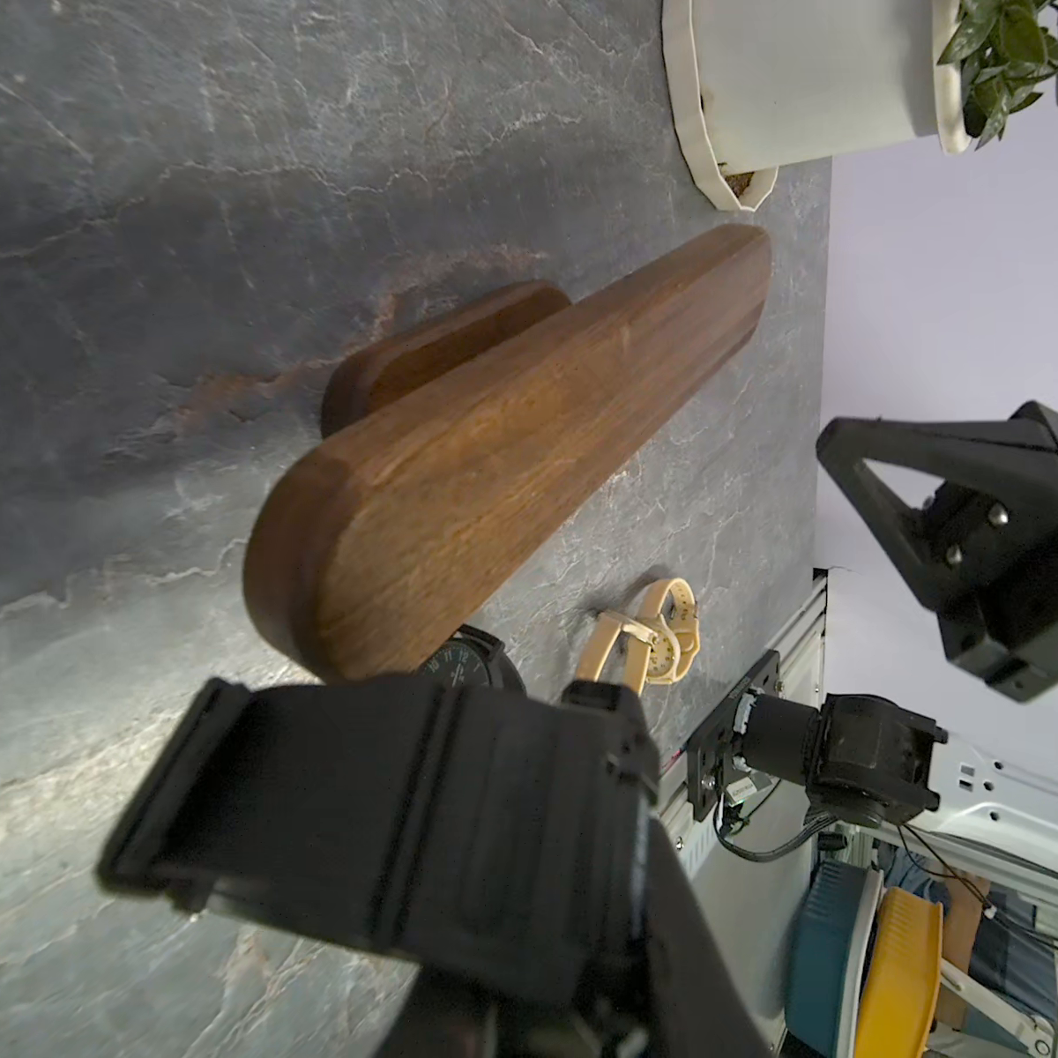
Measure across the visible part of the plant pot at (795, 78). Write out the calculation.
True span ≈ 14.3 cm
Edges: (673, 108), (960, 81)
Span in pixels = √((960 − 673)² + (108 − 81)²) = 288 px
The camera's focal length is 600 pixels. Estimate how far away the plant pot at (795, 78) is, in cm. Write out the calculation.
Distance = focal length × true span / span in pixels = 600 × 14.3 / 288 = 29.8 cm
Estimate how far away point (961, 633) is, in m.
0.205
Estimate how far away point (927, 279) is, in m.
0.633
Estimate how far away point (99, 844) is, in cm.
15.5
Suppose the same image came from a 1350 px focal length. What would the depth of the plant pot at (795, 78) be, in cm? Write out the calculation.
Distance = focal length × true span / span in pixels = 1350 × 14.3 / 288 = 67.0 cm
